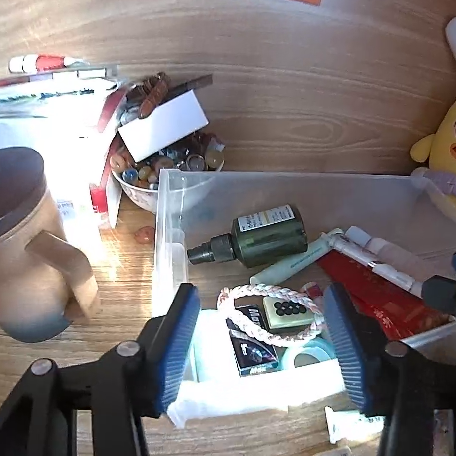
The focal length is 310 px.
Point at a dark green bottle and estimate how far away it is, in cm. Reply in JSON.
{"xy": [268, 234], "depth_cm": 22.9}
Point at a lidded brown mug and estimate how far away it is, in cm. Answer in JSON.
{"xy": [9, 239], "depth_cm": 11.5}
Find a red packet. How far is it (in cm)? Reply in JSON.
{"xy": [388, 304], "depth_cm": 21.8}
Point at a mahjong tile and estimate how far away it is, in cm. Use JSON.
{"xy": [288, 312], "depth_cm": 20.5}
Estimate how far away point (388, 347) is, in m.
0.076
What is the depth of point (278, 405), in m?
0.169
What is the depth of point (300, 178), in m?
0.245
